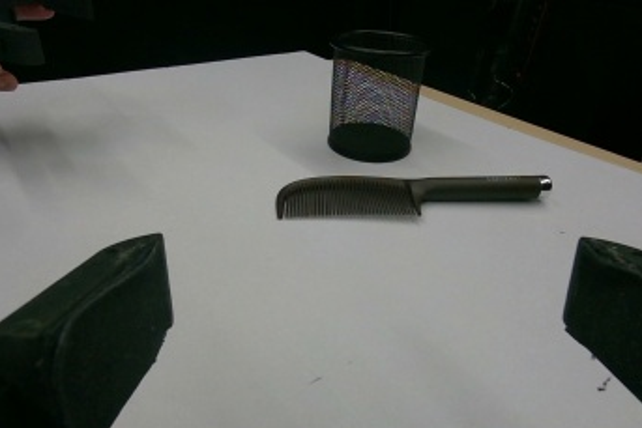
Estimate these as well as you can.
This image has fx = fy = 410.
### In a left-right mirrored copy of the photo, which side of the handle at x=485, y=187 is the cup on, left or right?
right

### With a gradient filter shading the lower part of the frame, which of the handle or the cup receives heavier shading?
the handle

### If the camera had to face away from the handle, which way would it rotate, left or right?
left

